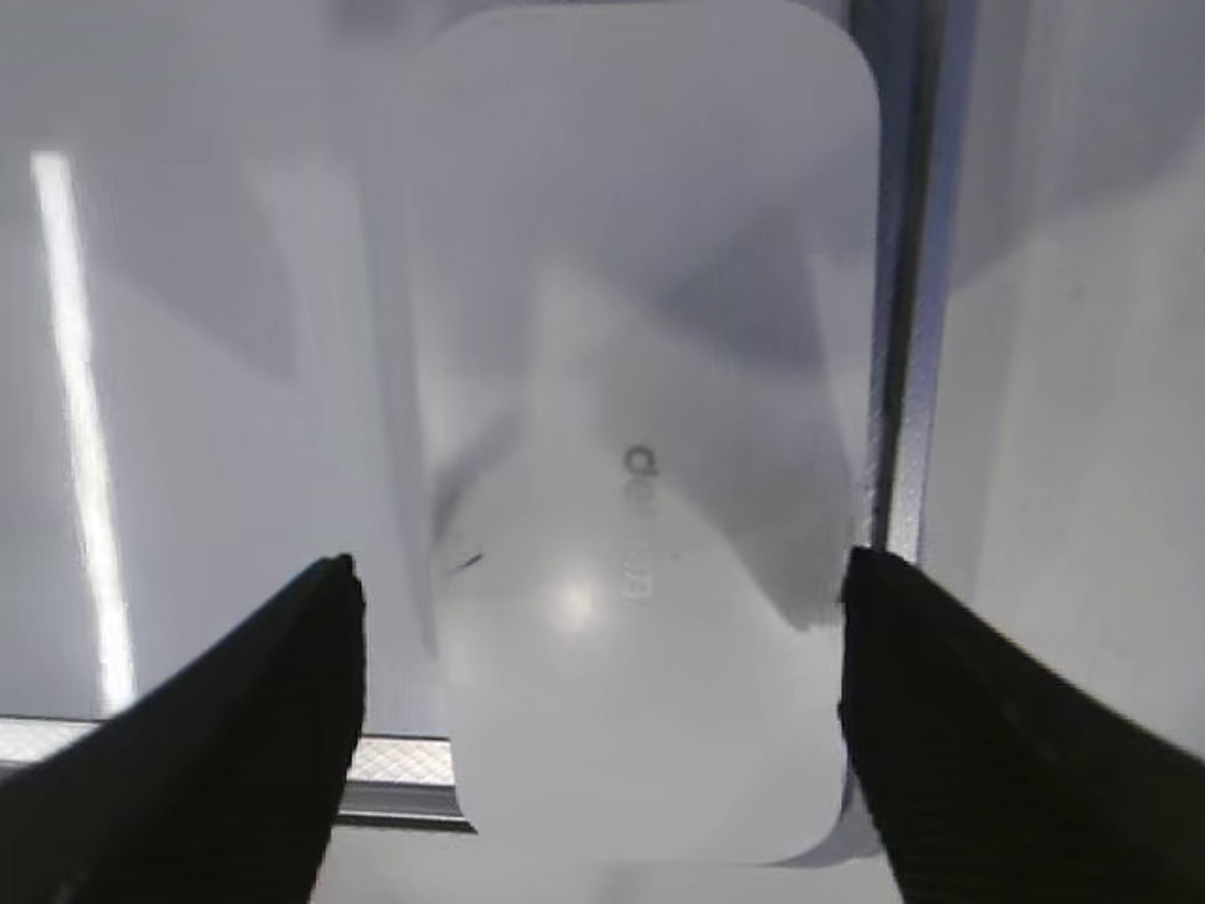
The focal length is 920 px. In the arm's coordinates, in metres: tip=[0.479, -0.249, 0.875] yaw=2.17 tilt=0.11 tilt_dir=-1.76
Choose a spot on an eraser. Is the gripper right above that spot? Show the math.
Eraser: pixel (641, 417)
Spot straight below the gripper: (605, 545)
Error right in the image ≈ 0.004 m
Error up in the image ≈ 0.020 m
Image right, in the arm's axes = (cos(yaw), sin(yaw)) = (cos(2.17), sin(2.17)) = (-0.564, 0.826)
Image up, in the arm's axes = (-sin(yaw), cos(yaw)) = (-0.826, -0.564)
Move = error right × image right + error up × image up = 0.004 × (-0.564, 0.826) + 0.020 × (-0.826, -0.564) = (-0.019, -0.008) m
Target = tip + move = (0.479, -0.249) + (-0.019, -0.008) = (0.460, -0.257) m
Distance to move = √((-0.019)² + (-0.008)²) = 0.021 m
Lined up (within 0.02 m)? 0.021 ≥ 0.02, so no
